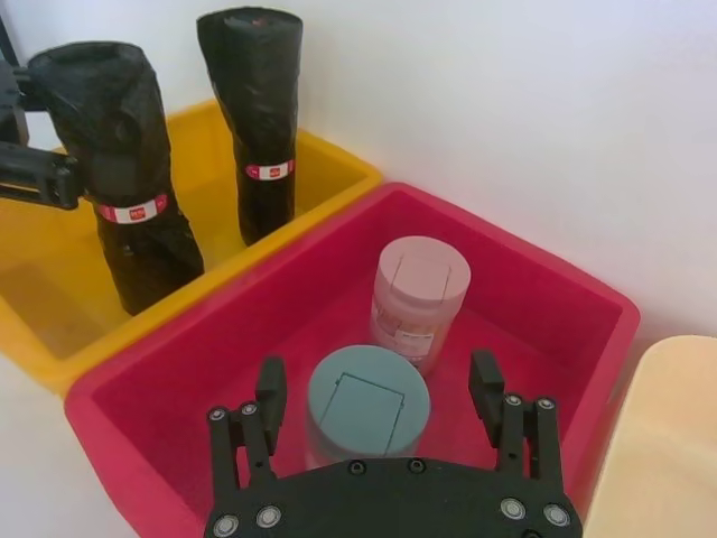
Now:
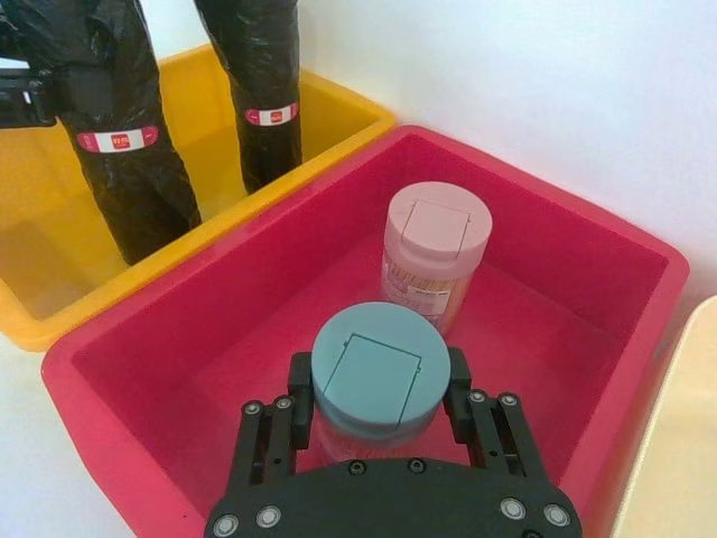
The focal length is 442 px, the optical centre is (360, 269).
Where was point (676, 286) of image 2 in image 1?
[629, 332]
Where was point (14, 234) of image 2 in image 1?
[17, 275]
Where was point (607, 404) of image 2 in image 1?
[572, 436]
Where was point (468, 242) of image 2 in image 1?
[450, 291]
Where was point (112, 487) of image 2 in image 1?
[132, 515]
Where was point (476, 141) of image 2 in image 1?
[455, 199]
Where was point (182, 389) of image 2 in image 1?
[181, 426]
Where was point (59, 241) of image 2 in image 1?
[62, 282]
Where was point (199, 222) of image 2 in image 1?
[201, 271]
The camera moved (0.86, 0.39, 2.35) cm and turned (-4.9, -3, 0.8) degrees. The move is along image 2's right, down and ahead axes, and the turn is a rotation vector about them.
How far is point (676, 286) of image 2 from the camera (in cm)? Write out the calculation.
Match in image 1: (629, 332)
Lens distortion: small
With the camera's turn undone = (629, 332) rotated by (4.9, 3, -0.8) degrees = (660, 291)
Disparity in x = 660 - 676 = -16 px
Pixels from centre = 660 - 360 = 300 px
Depth = (focal length * move right - pixels from centre * move ahead) / disparity = (442 * 0.86 - 300 * 2.35) / (-16) = (380.12 - 705) / (-16) = -324.88 / (-16) = 20.3 cm
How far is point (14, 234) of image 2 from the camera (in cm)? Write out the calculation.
Match in image 1: (17, 275)
Lens distortion: small
With the camera's turn undone = (17, 275) rotated by (4.9, 3, -0.8) degrees = (52, 242)
Disparity in x = 52 - 14 = 38 px
Pixels from centre = 52 - 360 = -308 px
Depth = (focal length * move right - pixels from centre * move ahead) / disparity = (442 * 0.86 - (-308) * 2.35) / 38 = (380.12 - (-723.8)) / 38 = 1103.92 / 38 = 29.1 cm
